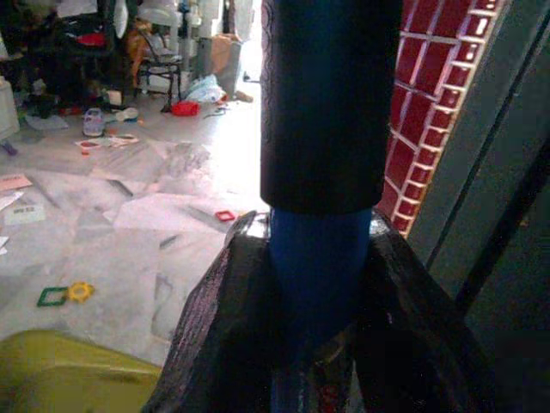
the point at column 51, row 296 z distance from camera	1.052 metres.
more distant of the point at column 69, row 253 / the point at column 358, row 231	The point at column 69, row 253.
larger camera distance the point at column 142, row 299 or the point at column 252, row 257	The point at column 142, row 299.
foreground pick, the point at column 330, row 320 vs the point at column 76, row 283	The point at column 330, row 320.
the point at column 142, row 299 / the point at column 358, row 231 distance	1.155 metres.
